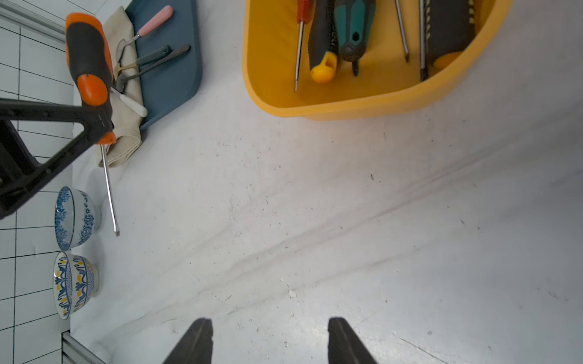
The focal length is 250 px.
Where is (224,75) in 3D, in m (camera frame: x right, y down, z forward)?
(-0.085, -0.124, 0.312)

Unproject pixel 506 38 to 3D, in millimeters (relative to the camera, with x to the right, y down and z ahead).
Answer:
(136, -85, 177)

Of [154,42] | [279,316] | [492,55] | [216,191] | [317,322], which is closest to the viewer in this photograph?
[492,55]

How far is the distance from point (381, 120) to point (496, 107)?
6.9 cm

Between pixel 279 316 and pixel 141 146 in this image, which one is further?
pixel 141 146

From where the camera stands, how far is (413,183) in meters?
0.199

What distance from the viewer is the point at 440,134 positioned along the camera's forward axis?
0.192 meters

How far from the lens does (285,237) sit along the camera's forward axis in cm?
25.4

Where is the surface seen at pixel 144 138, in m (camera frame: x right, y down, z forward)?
(-0.252, -0.068, 0.409)

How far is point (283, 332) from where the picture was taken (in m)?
0.250

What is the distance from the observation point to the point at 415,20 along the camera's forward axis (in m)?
0.201

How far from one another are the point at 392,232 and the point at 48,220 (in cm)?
79.4

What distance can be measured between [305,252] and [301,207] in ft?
0.131

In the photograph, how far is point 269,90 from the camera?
0.713ft

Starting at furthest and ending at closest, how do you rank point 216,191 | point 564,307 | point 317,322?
point 216,191
point 317,322
point 564,307

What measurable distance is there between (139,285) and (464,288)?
17.41 inches

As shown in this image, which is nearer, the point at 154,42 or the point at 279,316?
the point at 279,316

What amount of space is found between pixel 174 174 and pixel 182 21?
21.2 centimetres

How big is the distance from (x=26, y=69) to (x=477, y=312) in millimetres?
952

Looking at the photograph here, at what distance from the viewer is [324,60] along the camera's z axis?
0.692 feet

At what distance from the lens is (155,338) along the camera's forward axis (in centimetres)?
36.6

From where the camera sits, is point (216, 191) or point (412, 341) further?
point (216, 191)

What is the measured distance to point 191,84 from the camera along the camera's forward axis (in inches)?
13.59
